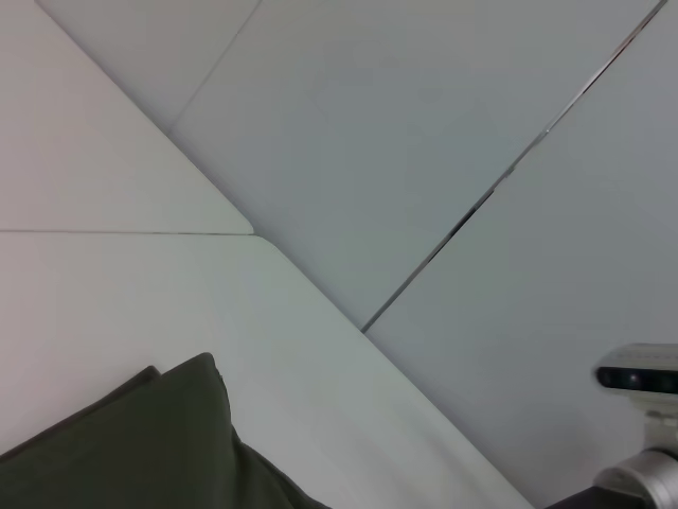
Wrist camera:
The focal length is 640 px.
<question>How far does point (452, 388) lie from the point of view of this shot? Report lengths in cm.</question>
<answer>approx. 74.3 centimeters</answer>
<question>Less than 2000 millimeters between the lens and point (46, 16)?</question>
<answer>yep</answer>
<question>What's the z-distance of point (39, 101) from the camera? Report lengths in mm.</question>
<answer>approx. 670 millimeters</answer>
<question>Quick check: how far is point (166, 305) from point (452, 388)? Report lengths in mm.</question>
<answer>approx. 369 millimeters</answer>
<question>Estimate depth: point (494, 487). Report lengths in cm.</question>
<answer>approx. 67.4 centimeters</answer>
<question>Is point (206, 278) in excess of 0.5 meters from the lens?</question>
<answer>yep</answer>
